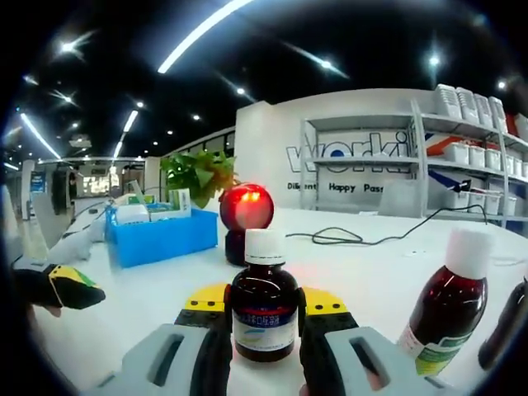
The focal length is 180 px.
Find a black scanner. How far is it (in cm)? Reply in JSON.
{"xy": [245, 212], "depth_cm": 27.4}
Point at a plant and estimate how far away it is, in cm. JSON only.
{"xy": [199, 177], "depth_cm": 54.7}
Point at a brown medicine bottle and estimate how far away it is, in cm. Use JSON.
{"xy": [264, 310], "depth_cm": 8.5}
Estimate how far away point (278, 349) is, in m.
0.084
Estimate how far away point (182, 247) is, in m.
0.302
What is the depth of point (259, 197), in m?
0.288
